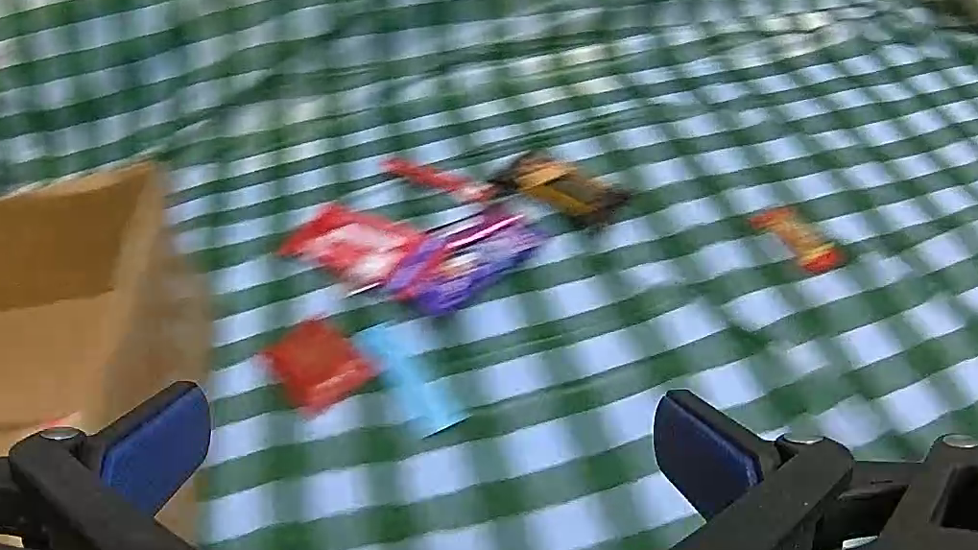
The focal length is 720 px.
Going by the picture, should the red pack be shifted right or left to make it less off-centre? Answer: Right.
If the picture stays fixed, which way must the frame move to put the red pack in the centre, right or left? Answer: Left.
